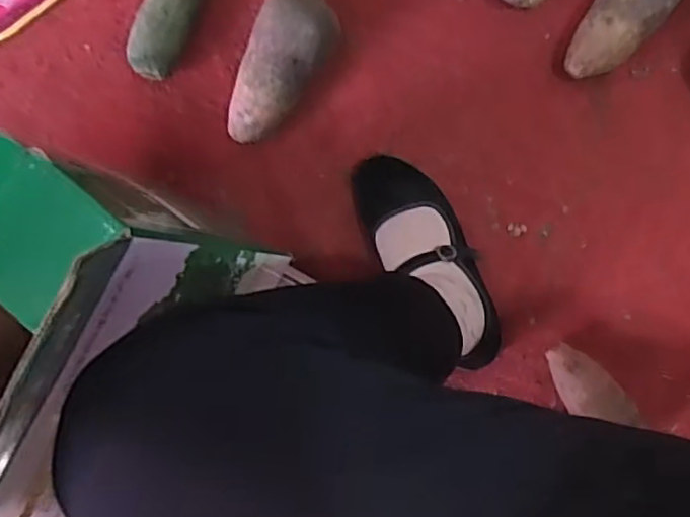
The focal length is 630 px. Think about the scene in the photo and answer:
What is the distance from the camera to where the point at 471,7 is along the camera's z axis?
682mm

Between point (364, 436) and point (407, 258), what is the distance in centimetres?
31.0

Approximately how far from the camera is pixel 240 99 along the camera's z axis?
2.250 ft

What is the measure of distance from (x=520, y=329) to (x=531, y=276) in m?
0.06

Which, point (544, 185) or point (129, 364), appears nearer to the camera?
point (129, 364)

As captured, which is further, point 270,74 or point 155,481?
point 270,74

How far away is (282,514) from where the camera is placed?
1.024 ft

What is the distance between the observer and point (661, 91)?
0.62 meters

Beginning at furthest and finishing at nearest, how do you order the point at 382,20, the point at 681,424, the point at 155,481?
the point at 382,20 > the point at 681,424 > the point at 155,481

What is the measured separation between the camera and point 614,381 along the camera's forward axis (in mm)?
586

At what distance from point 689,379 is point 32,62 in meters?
0.81

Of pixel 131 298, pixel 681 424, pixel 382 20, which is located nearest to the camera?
pixel 131 298

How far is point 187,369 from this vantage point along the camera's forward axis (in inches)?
11.99

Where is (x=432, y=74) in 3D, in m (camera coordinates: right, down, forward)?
(0.099, -0.202, 0.691)

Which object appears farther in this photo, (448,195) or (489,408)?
(448,195)

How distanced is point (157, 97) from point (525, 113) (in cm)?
40.6

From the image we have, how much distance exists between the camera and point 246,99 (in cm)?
68.2

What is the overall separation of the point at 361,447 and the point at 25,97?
645 mm

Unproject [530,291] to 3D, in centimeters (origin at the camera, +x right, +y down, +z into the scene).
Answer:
(20.1, 3.6, 65.5)

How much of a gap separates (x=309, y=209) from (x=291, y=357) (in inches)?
15.69

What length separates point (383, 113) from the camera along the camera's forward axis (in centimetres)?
70.1

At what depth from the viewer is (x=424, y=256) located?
23.66 inches

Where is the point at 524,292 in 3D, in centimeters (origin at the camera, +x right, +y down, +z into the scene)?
(19.5, 3.8, 65.7)
